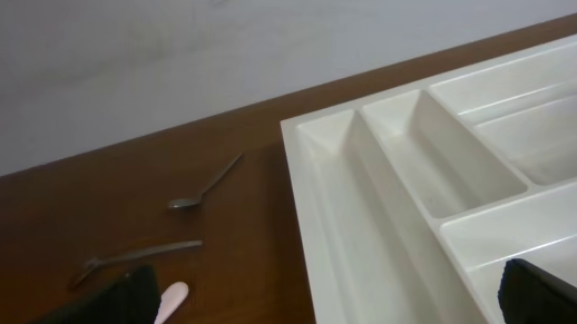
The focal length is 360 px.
If a pan meant to centre the tray at <476, 128> went the right way but far too far, which edge of the view would the tray at <476, 128> drift toward, left or right? Format: JSON -> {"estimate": "left"}
If you covered the half of the photo that does show the metal spoon at <181, 203>, which half would stay visible, right or left? Format: JSON -> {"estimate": "right"}
